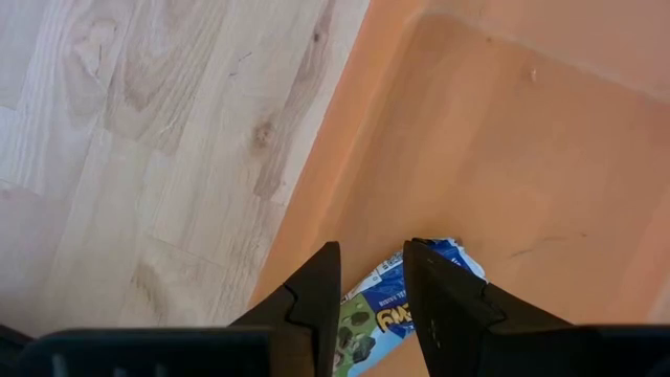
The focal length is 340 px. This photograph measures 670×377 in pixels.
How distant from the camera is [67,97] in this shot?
0.185 metres

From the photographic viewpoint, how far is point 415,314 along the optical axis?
0.095 meters

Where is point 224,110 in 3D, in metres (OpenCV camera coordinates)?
(-0.060, -0.043, 0.178)

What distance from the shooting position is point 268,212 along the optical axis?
0.179 m

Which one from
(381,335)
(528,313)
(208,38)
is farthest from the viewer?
(208,38)

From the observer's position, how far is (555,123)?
164 millimetres

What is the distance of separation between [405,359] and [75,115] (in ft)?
0.730

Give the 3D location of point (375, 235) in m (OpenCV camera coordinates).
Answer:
(0.019, 0.022, 0.175)

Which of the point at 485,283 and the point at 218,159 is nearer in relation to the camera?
the point at 485,283

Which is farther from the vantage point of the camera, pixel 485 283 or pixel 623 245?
pixel 623 245

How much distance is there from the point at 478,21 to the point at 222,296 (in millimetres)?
194

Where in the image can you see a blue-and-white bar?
(393,312)

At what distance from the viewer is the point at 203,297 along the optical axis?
0.606 feet

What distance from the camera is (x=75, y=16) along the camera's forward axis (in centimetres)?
18.2

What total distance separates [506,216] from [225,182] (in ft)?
0.477

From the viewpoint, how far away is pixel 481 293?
0.069m

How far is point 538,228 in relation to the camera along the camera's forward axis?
168 millimetres

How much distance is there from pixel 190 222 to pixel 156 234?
21 mm
